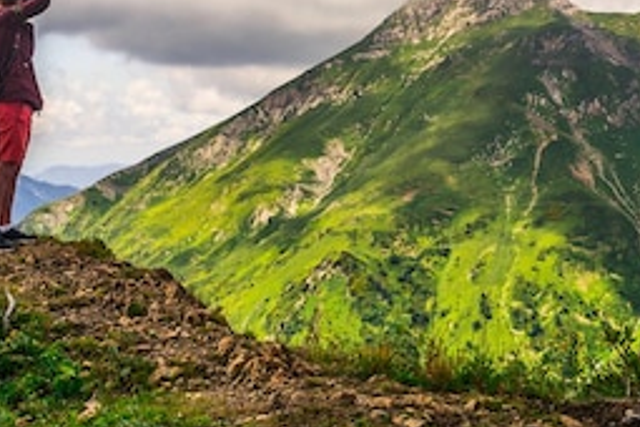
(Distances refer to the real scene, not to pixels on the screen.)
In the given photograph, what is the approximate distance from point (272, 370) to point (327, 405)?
221 centimetres

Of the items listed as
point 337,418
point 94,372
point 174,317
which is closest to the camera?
point 337,418

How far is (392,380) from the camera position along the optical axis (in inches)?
558

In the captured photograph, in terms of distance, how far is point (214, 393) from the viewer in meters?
13.4

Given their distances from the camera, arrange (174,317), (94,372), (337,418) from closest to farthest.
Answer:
(337,418), (94,372), (174,317)

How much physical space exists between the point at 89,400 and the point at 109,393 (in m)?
0.33

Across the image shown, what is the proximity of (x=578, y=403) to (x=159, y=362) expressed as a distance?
275 inches

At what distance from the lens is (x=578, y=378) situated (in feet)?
49.3

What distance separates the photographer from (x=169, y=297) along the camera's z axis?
61.9 feet

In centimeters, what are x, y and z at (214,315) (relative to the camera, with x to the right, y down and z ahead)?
(-226, 214, 1847)

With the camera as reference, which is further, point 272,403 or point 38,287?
point 38,287

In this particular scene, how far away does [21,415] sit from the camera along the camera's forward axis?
13.4m

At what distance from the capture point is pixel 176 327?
16840 millimetres

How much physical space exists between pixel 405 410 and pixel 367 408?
1.79ft

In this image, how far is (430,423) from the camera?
37.1ft

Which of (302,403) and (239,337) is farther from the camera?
(239,337)

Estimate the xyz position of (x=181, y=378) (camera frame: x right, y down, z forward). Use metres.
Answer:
(-2.25, 2.65, 14.21)

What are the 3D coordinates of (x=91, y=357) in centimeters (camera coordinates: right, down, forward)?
(-397, 246, 1510)

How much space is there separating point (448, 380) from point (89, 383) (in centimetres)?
590

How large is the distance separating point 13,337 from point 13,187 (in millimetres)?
7600

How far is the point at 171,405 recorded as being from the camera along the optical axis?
13.0 metres

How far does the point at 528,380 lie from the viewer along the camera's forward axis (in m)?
14.6
